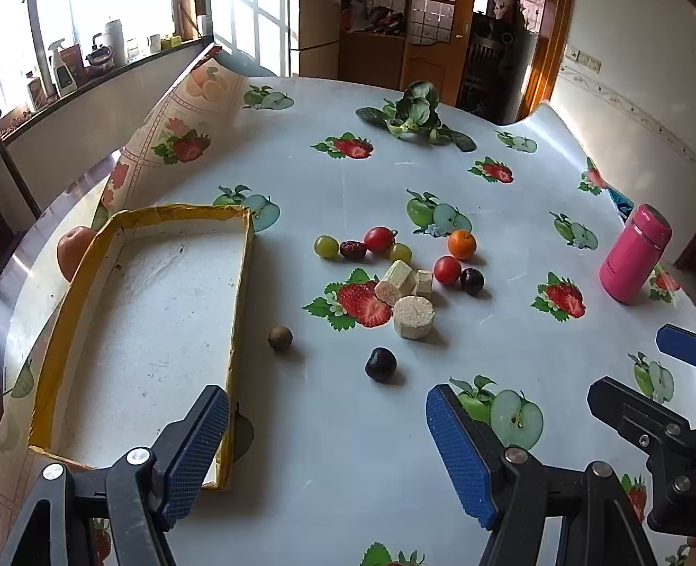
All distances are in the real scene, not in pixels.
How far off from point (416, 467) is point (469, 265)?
0.786ft

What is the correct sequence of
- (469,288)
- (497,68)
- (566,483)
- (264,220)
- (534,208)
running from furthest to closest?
(497,68), (534,208), (264,220), (469,288), (566,483)

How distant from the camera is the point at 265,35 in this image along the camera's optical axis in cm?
123.8

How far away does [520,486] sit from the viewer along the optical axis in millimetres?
61

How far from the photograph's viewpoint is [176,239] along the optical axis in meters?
0.36

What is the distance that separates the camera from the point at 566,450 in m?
0.22

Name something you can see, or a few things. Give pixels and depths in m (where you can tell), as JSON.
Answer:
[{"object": "fruit-print tablecloth", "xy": [343, 459], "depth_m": 0.221}, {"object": "wrinkled red date", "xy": [352, 250], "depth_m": 0.352}, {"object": "reddish apple", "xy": [73, 253], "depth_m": 0.276}, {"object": "pink flask", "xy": [635, 254]}, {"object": "small brown ball", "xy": [280, 337], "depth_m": 0.269}, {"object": "shallow foam tray", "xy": [237, 295]}]

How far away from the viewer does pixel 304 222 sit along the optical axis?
0.39 metres

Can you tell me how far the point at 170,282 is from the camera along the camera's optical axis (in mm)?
318

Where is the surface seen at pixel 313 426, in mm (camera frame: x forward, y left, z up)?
(238, 26, -113)

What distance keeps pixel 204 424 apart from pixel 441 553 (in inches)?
8.16

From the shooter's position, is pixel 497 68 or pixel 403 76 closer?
pixel 403 76

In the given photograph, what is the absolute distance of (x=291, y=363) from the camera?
27.5 cm

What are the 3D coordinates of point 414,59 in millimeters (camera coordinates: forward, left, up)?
(1908, -495, 1601)

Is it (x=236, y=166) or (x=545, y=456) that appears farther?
(x=236, y=166)

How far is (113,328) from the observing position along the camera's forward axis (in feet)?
0.89

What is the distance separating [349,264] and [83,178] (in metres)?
0.66

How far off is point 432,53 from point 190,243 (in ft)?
7.71
